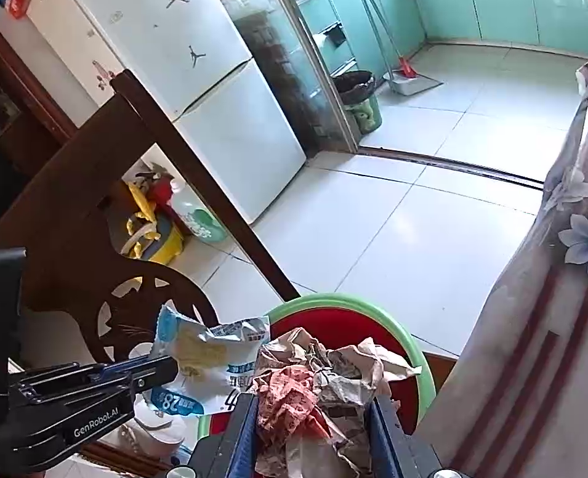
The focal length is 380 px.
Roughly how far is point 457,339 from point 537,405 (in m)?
0.865

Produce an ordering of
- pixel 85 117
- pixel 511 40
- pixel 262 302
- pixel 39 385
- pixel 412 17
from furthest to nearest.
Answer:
1. pixel 412 17
2. pixel 511 40
3. pixel 85 117
4. pixel 262 302
5. pixel 39 385

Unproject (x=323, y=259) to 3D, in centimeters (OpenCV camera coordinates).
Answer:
(10.7, 7.5, 138.4)

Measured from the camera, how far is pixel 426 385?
11.41 inches

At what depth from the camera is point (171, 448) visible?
18.30 inches

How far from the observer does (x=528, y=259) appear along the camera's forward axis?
25.0 centimetres

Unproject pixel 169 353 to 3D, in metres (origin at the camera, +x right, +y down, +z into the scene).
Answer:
(-0.090, 0.079, 0.252)

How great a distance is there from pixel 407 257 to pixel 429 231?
5.18 inches

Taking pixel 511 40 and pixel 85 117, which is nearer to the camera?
pixel 85 117

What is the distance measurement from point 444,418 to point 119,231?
1.988 metres

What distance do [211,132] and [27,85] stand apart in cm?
89.2

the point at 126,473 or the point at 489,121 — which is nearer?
the point at 126,473

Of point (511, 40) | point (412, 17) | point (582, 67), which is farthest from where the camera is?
point (412, 17)

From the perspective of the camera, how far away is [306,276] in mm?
1370

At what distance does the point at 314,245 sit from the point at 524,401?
1277mm

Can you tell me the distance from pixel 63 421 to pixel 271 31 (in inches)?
66.13

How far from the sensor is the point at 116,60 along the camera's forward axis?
44.83 inches

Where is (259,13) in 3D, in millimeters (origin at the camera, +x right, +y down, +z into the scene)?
(-154, -986, 1432)

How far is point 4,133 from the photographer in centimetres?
202.8

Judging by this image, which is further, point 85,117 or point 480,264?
point 85,117

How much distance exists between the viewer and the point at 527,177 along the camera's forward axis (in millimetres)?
1232

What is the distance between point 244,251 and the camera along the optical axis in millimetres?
511

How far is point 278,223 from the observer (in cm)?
163.4
